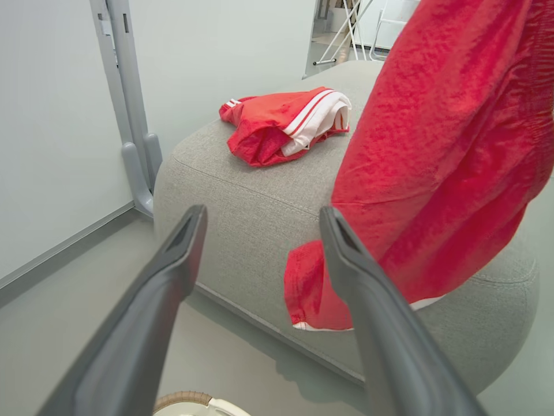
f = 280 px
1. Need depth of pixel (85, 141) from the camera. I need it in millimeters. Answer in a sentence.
Pixel (85, 141) lies at roughly 585 mm from the camera.
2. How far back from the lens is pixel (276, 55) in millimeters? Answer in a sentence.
The distance from the camera to pixel (276, 55) is 1109 mm.
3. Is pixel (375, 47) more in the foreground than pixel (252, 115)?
No.
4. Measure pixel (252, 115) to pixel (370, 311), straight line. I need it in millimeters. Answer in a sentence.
From pixel (252, 115) to pixel (370, 311) it is 353 mm.
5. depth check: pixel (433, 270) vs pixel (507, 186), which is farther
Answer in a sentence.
Looking at pixel (433, 270) and pixel (507, 186), the one further back is pixel (433, 270).
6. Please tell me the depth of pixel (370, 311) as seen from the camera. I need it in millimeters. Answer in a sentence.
The depth of pixel (370, 311) is 76 mm.
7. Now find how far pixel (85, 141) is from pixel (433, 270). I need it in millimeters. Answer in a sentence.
The estimated distance from pixel (85, 141) to pixel (433, 270) is 686 mm.
